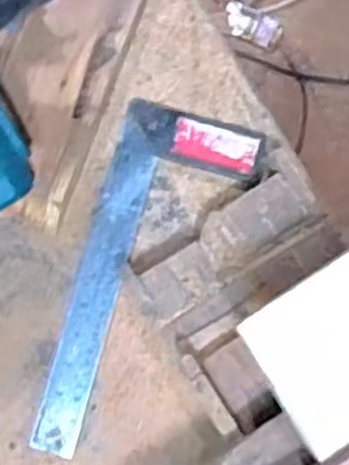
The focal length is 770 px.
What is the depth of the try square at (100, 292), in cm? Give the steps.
Opposite edges: (182, 111), (71, 459)
Physical size ≈ 30.9 cm
Size in the image = √((182 - 71)² + (459 - 111)²) = 365 px
Depth = focal length · physical size / size in the image = 770 · 30.9 / 365 = 65.2 cm
